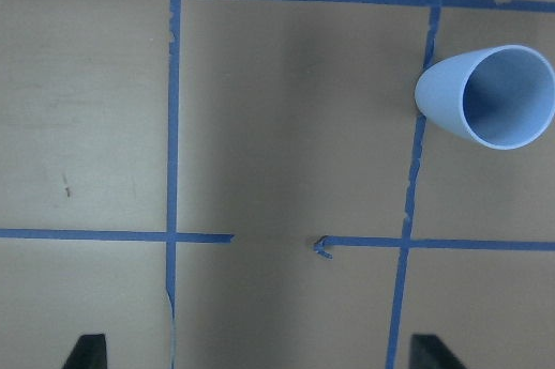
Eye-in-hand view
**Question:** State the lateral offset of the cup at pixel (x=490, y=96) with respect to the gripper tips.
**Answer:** Around 23.2 cm right.

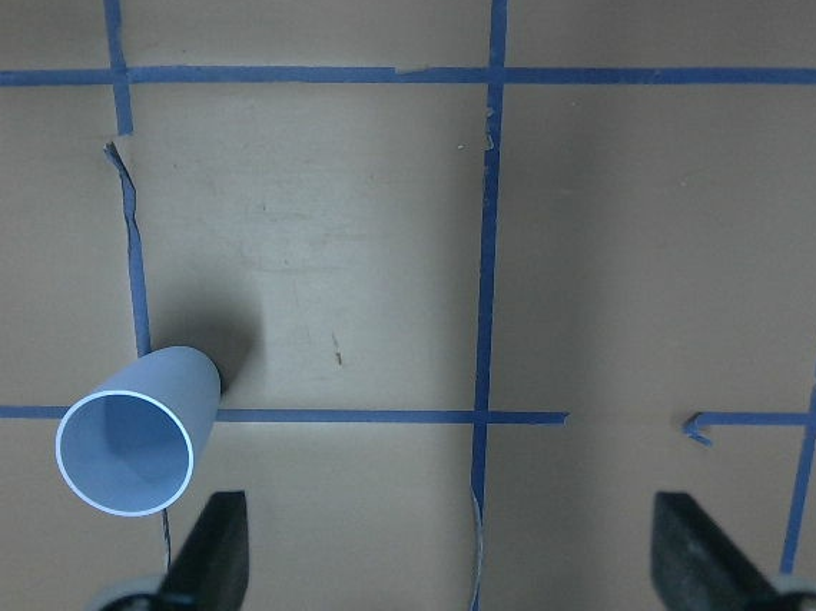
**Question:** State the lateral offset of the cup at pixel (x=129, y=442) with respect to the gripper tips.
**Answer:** Around 18.7 cm left.

